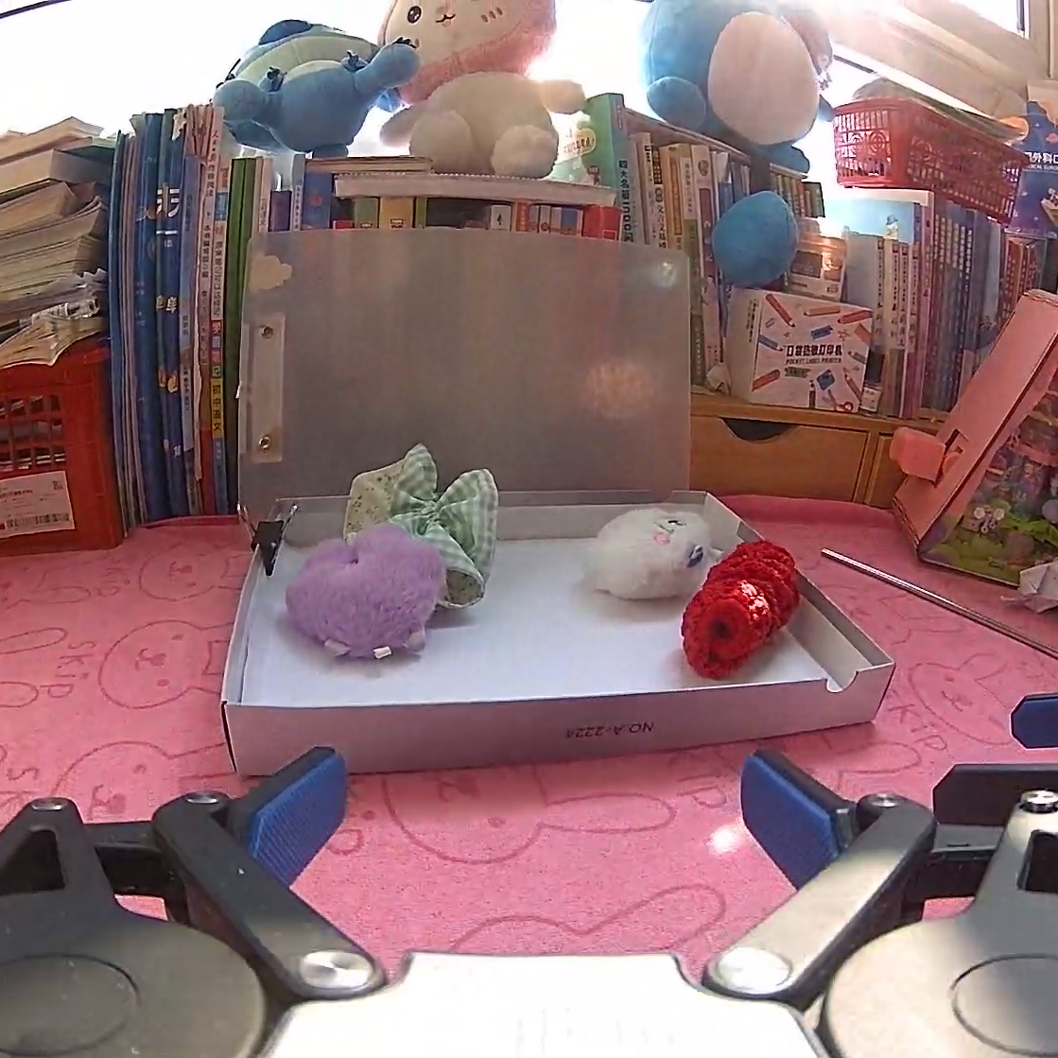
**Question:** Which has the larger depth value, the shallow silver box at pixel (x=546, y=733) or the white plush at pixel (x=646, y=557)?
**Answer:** white plush

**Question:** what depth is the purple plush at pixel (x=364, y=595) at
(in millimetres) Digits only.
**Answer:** 326

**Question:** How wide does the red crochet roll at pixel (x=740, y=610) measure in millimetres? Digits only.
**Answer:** 46

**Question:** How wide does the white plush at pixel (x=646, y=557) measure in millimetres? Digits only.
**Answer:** 77

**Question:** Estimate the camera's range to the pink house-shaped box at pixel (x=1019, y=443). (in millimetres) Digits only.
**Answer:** 463

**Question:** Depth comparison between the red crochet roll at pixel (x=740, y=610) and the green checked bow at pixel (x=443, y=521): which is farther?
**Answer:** green checked bow

